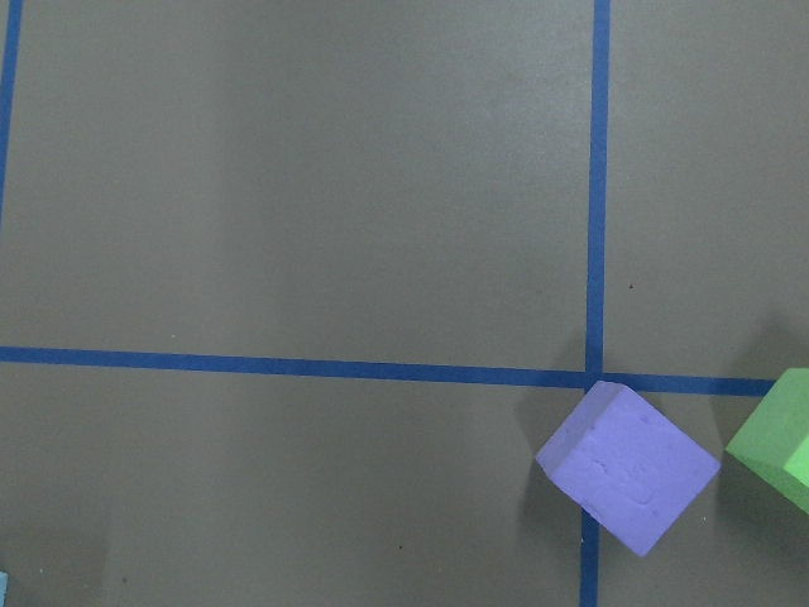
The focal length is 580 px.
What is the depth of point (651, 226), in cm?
35.3
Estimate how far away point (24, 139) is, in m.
0.39
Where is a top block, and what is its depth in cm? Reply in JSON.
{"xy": [616, 455], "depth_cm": 28.7}
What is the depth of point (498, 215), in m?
0.36
